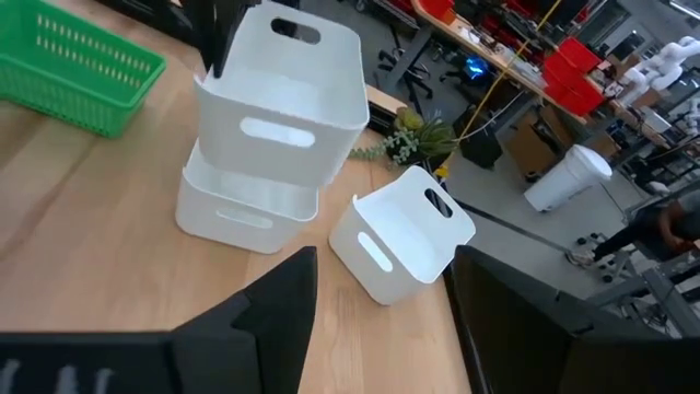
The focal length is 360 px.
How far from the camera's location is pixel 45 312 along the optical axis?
26.5cm

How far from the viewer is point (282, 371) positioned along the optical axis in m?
0.07

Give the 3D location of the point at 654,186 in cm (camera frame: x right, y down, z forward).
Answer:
(241.6, -9.6, 279.0)

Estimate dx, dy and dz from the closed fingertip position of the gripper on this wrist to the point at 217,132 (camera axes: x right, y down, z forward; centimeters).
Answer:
(-11.1, -6.8, 15.6)

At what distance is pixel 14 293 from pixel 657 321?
2.82 meters

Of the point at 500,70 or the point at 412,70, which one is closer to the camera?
the point at 500,70

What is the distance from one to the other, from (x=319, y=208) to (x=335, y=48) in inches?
8.18

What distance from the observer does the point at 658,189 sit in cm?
271.5

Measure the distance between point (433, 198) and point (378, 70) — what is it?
2.65 metres

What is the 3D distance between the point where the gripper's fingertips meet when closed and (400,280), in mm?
303

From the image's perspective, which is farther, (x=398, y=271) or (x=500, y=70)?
(x=500, y=70)

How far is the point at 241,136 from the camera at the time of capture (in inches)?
10.48

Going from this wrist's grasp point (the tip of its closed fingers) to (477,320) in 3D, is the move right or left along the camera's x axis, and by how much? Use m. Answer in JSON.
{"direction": "right", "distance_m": 0.021}

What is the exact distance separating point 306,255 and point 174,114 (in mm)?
440

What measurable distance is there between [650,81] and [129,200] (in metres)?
3.37

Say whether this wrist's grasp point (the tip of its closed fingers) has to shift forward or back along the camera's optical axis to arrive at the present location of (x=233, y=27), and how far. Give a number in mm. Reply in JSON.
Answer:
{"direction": "forward", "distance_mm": 186}

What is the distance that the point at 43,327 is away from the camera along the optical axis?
0.850 ft

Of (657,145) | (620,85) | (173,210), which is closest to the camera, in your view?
(173,210)

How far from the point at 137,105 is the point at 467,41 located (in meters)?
2.24

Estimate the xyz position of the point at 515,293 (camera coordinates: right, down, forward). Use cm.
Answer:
(3.4, 2.0, 7.3)

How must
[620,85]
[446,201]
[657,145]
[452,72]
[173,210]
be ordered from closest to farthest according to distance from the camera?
[173,210]
[446,201]
[620,85]
[657,145]
[452,72]

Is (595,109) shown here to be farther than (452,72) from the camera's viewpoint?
No

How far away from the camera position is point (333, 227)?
479 mm

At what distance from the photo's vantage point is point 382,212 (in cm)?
54.5

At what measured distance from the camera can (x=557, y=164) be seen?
280.7 cm

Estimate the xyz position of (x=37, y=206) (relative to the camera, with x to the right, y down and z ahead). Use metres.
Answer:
(-0.275, 0.007, 0.307)

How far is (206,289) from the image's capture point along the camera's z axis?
0.34 m
